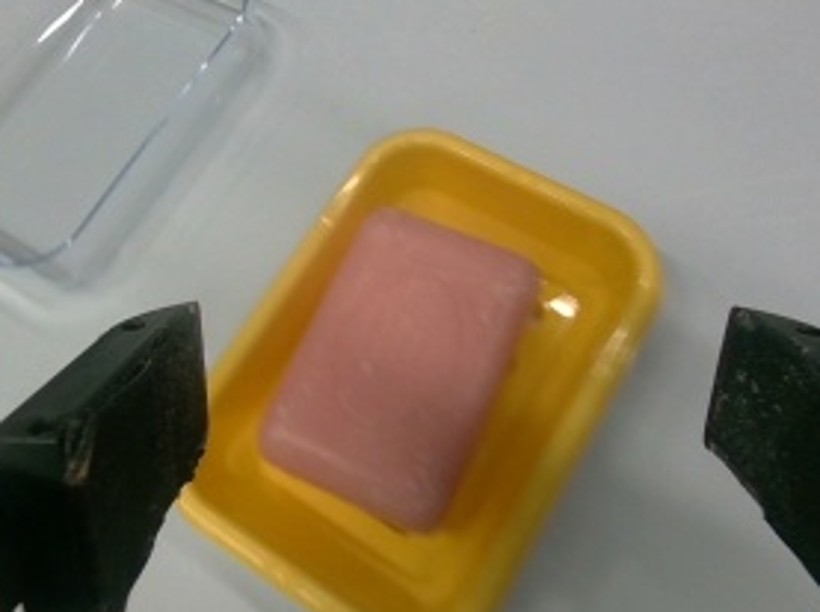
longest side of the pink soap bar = 0.07 m
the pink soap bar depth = 0.16 m
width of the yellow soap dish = 0.09 m
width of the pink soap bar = 0.05 m
